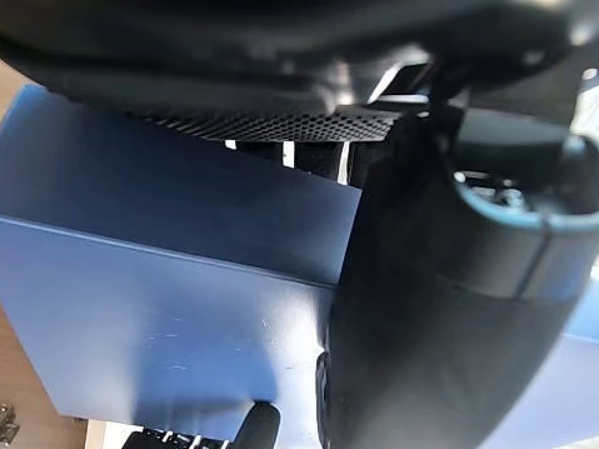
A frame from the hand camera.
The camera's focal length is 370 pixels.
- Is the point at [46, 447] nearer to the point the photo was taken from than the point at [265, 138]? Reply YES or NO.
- NO.
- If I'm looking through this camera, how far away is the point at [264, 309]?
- 8.6 cm.
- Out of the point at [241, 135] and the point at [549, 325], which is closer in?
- The point at [549, 325].
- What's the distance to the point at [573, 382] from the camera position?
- 12.2 cm.
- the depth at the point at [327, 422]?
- 7.2 cm.
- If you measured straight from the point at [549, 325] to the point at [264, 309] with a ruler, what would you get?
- 5.5 cm.
